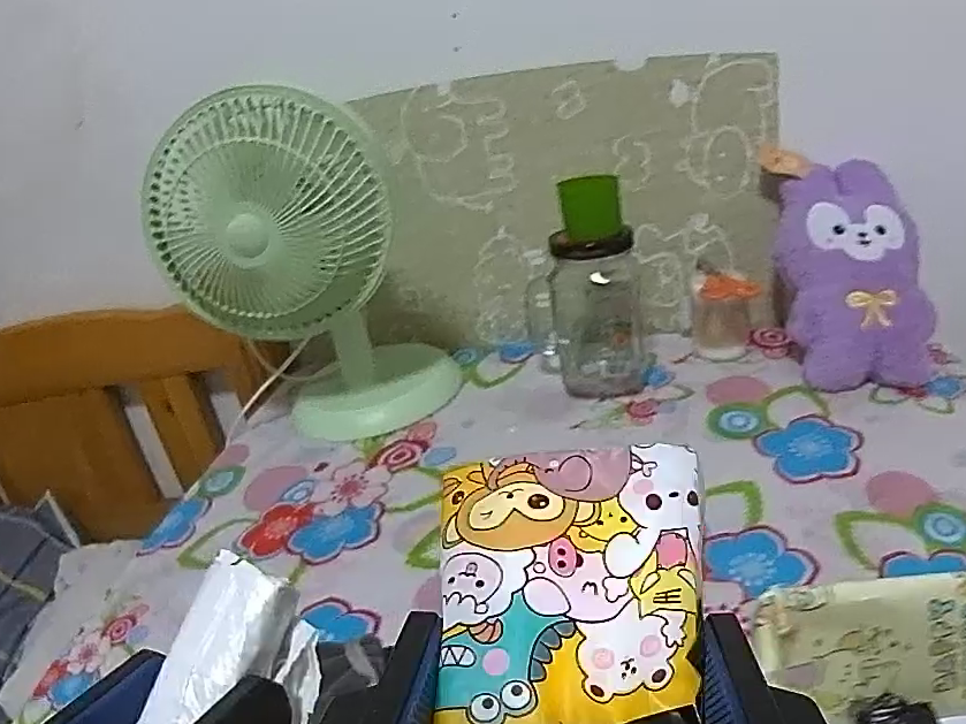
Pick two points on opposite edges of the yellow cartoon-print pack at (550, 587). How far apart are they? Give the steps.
Physical size ≈ 4.3 cm
Endpoints: (441, 587), (699, 587)
Size in pixels = 699 − 441 = 258 px
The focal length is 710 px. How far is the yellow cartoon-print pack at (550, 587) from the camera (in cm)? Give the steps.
Depth = focal length × physical size ÷ size in pixels = 710 × 4.3 ÷ 258 = 11.8 cm
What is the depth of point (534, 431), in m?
0.584
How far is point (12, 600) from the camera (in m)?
0.734
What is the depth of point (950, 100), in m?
0.559
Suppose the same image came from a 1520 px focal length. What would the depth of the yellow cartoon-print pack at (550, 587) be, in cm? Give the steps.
Depth = focal length × physical size ÷ size in pixels = 1520 × 4.3 ÷ 258 = 25.3 cm
